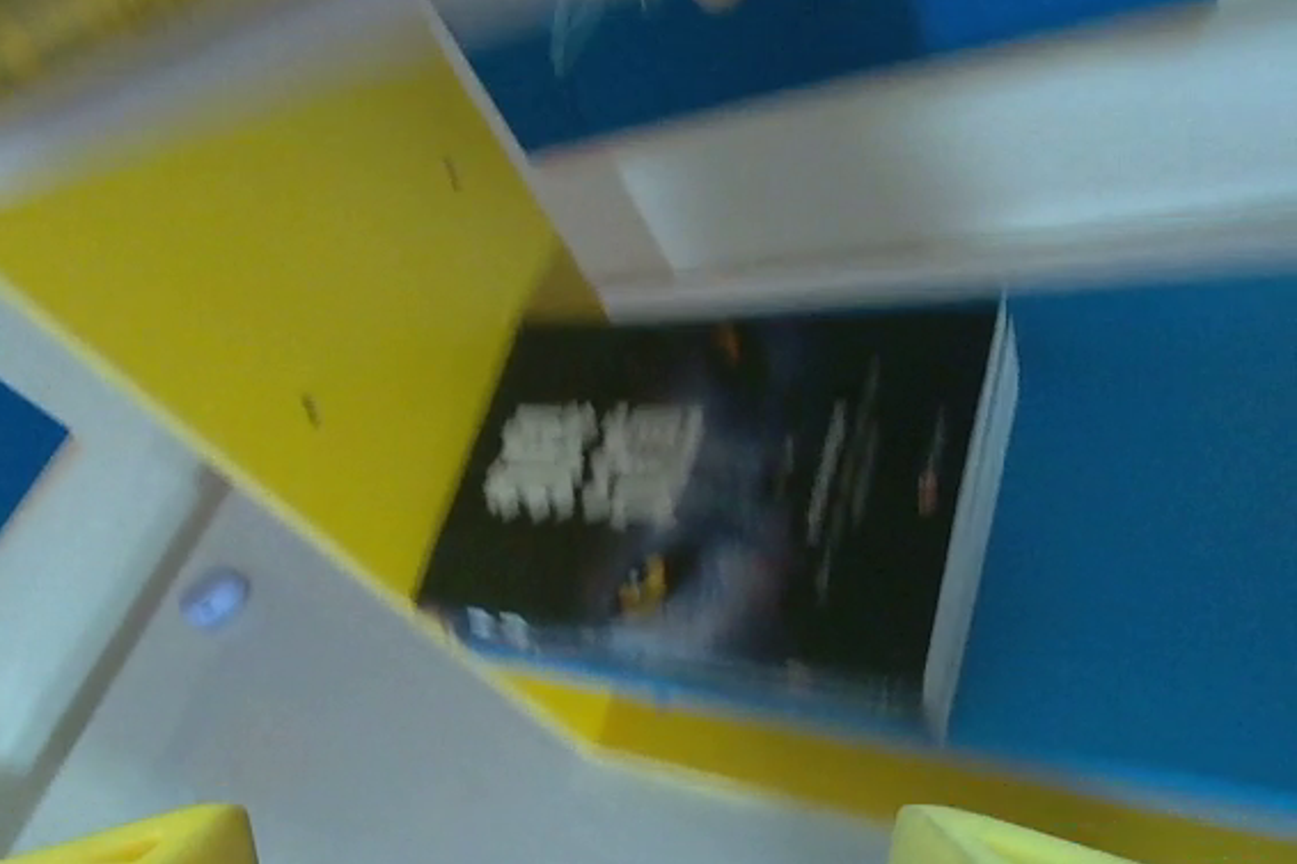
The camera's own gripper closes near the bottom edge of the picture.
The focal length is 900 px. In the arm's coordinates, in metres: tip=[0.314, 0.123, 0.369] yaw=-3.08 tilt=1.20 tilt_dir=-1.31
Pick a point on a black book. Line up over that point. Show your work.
Black book: pixel (734, 512)
Where the gripper would land: below the image
Gap right in the image ≈ -0.017 m
Gap up in the image ≈ 0.173 m
Image right, in the arm's axes = (cos(yaw), sin(yaw)) = (cos(-3.08), sin(-3.08)) = (-0.998, -0.062)
Image up, in the arm's axes = (-sin(yaw), cos(yaw)) = (0.062, -0.998)
Move = gap right × image right + gap up × image up = -0.017 × (-0.998, -0.062) + 0.173 × (0.062, -0.998) = (0.028, -0.172) m
New position = tip + move = (0.314, 0.123) + (0.028, -0.172) = (0.342, -0.049) m
Distance to move = √(0.028² + (-0.172)²) = 0.174 m
Lined up before moving (within 0.02 m)? 0.174 ≥ 0.02, so no
